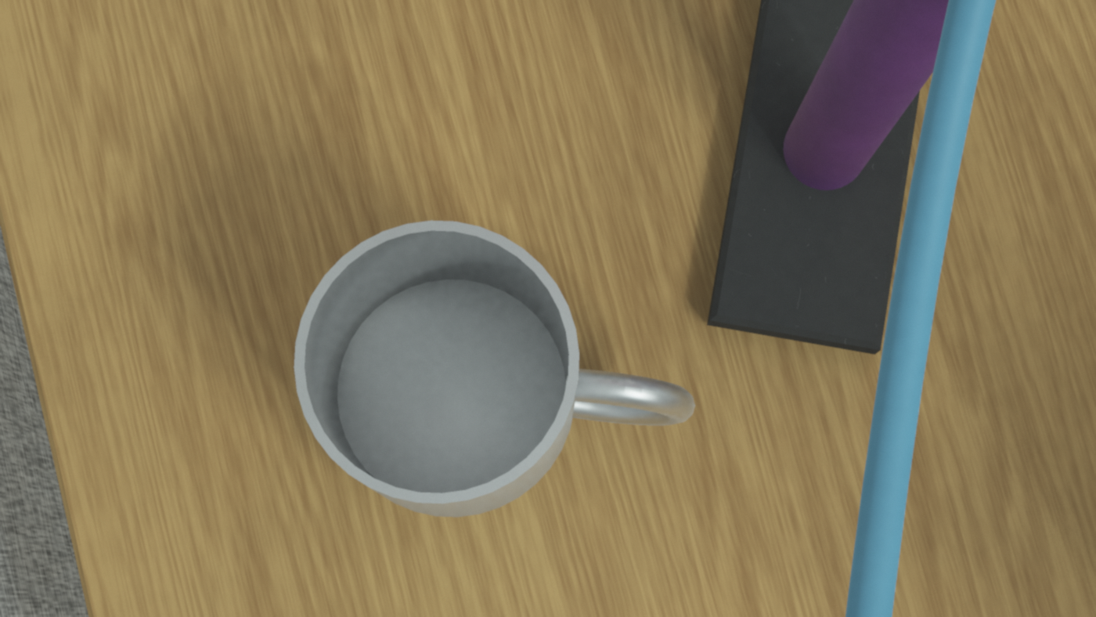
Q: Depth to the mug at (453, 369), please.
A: 24.9 inches
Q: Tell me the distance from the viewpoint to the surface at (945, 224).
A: 15.6 inches
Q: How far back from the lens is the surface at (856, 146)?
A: 22.4 inches
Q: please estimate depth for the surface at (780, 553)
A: 24.7 inches
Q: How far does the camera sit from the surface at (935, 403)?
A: 25.0 inches
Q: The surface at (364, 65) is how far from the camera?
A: 25.7 inches
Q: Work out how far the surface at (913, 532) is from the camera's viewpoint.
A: 24.7 inches
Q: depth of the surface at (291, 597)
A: 24.6 inches
